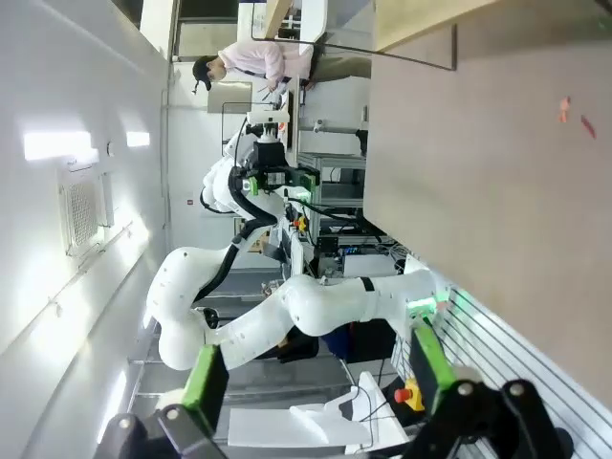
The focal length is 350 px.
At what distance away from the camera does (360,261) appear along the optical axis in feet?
7.491

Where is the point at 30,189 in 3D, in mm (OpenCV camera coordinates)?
(-1834, -311, 1735)

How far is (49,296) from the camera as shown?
1.944 m

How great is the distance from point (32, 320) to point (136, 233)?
2.198 m

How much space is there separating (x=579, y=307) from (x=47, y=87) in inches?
114.42

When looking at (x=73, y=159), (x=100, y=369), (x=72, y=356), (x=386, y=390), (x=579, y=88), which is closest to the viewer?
(x=579, y=88)

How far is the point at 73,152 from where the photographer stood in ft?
7.548

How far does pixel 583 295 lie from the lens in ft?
0.996

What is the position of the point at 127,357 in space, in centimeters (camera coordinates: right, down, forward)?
(-191.0, 128.5, 316.7)

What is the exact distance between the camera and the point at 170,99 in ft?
16.578

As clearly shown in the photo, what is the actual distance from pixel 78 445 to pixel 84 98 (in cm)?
289.9

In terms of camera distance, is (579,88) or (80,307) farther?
(80,307)

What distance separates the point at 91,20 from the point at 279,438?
3.450 metres

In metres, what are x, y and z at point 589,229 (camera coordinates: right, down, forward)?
(0.324, -0.008, 0.297)

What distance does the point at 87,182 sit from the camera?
261.4 cm

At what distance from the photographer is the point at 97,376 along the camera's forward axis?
2.467 m

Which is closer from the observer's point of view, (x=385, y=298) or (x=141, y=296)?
(x=385, y=298)

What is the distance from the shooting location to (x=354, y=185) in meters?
2.586

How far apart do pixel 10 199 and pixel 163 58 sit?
159.41 inches

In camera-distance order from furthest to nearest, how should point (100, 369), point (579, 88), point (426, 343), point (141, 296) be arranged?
1. point (141, 296)
2. point (100, 369)
3. point (579, 88)
4. point (426, 343)

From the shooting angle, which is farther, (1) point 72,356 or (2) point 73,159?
(2) point 73,159

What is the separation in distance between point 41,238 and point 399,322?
2339 mm

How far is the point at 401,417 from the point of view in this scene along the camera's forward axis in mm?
908
